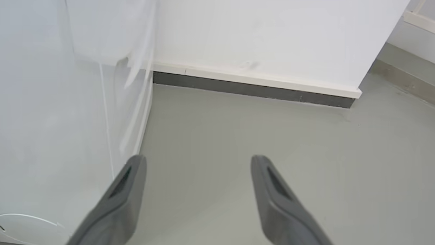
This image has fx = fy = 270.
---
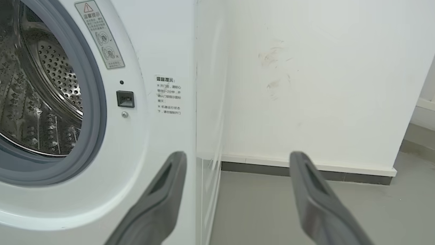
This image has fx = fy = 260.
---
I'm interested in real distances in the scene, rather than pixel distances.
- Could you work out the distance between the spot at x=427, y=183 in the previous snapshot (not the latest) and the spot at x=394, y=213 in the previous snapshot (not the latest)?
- 19.4 centimeters
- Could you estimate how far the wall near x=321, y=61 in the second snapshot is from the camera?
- 88.2 centimeters
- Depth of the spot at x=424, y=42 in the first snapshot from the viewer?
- 132.5 centimeters
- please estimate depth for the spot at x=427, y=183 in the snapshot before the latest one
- 76.2 centimeters
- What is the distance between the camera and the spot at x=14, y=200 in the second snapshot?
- 47.2 centimeters
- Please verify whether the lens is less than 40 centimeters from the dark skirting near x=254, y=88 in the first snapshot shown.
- nope
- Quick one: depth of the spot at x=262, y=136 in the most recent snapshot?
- 101.0 centimeters
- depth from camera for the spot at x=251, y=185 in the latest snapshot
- 99.3 centimeters
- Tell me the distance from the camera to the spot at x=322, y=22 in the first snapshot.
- 80.6 centimeters
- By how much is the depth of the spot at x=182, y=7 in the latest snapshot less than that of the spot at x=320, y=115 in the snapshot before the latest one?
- 62.8 centimeters
